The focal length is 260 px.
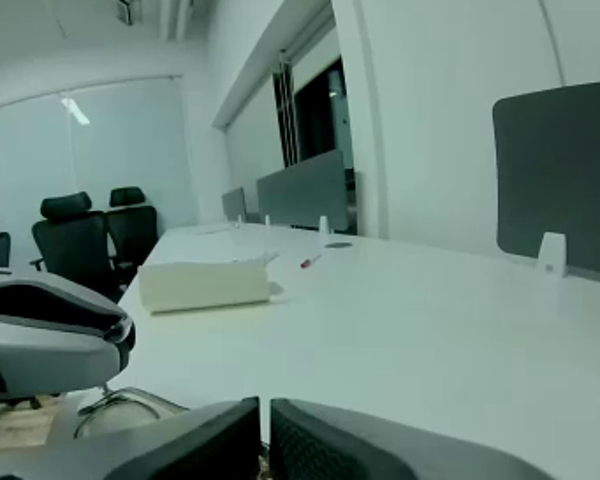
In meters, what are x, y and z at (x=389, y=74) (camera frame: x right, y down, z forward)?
(0.251, -0.451, 0.670)

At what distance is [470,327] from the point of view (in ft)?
0.736

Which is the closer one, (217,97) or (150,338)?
(150,338)

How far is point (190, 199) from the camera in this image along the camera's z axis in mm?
2629

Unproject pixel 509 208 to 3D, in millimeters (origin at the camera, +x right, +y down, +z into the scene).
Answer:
(329, -55, 373)

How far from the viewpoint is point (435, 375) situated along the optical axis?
167mm

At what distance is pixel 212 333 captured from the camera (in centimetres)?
25.3

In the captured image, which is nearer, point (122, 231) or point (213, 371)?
point (213, 371)

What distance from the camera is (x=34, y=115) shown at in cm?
177.6

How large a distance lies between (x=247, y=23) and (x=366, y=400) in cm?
196.1

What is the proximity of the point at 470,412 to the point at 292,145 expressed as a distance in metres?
1.640

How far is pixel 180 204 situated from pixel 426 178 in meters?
2.493

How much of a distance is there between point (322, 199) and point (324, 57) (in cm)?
82.4

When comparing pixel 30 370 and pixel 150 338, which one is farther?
pixel 150 338

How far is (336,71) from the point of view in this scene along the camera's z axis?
46.72 inches

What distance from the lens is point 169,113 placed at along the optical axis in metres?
2.435

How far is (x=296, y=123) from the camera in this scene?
1.532 metres

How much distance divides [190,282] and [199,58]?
312.7 centimetres

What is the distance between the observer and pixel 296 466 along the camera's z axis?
0.238ft

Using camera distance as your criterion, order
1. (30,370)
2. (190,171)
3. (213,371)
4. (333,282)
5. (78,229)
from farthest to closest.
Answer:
(190,171), (78,229), (333,282), (213,371), (30,370)

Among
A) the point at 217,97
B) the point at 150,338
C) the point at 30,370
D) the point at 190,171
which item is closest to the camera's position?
the point at 30,370

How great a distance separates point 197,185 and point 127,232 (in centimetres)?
87.7

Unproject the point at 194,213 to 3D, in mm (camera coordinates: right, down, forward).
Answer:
(-1101, -292, 2659)
